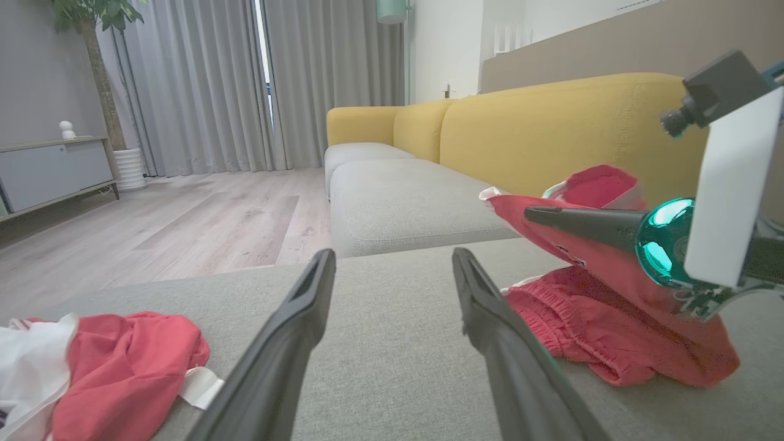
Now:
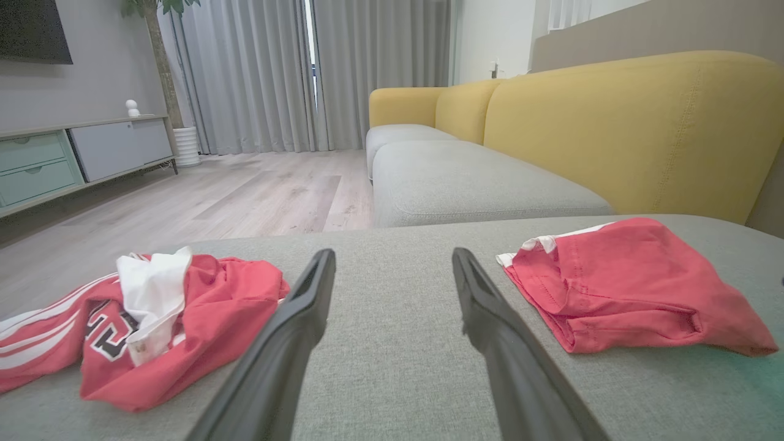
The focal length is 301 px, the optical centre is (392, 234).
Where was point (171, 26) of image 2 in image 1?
[112, 43]
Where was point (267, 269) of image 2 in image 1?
[182, 327]
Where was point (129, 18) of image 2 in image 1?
[64, 35]
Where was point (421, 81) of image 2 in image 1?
[378, 101]
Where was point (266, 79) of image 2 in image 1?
[217, 98]
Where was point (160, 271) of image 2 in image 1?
[36, 346]
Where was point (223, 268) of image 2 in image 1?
[131, 327]
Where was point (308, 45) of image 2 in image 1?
[262, 64]
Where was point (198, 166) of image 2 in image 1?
[143, 190]
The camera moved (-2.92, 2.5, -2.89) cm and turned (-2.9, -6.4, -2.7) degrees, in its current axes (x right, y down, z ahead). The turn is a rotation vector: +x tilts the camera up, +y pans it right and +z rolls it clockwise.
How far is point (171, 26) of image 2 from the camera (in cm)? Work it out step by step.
Same point in image 1: (112, 43)
Lens distortion: too large to triangulate
Depth ~ 295.4 cm
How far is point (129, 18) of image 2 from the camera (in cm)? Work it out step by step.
Same point in image 1: (64, 35)
Lens distortion: too large to triangulate
Depth ~ 241.4 cm
